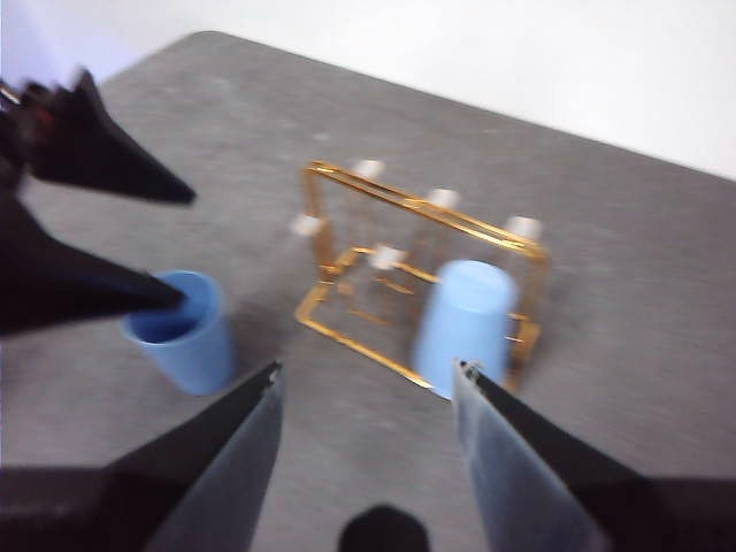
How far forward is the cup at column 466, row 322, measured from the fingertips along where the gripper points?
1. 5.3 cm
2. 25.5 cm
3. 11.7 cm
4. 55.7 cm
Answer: 2
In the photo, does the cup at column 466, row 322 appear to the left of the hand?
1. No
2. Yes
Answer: 1
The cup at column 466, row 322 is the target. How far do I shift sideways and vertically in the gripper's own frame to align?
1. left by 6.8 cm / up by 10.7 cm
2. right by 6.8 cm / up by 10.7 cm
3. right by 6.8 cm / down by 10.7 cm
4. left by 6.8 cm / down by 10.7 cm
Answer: 3
